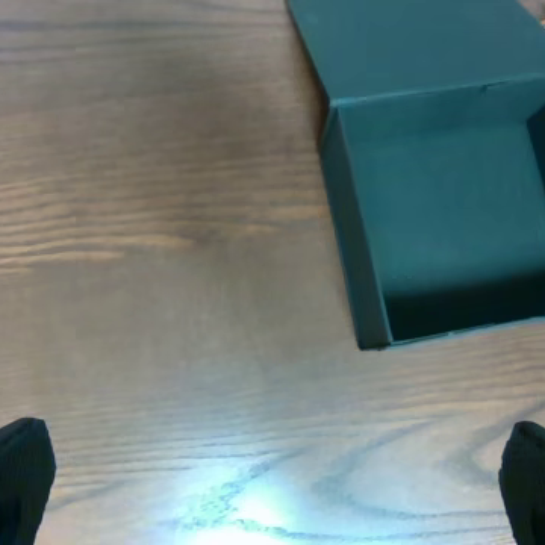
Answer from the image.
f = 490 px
1. Advance the TCP 20 centimeters along its approach direction: would it remain short of the box at (483, 236)?
Yes.
2. I'm aiming for the box at (483, 236): left or right from here?
Right.
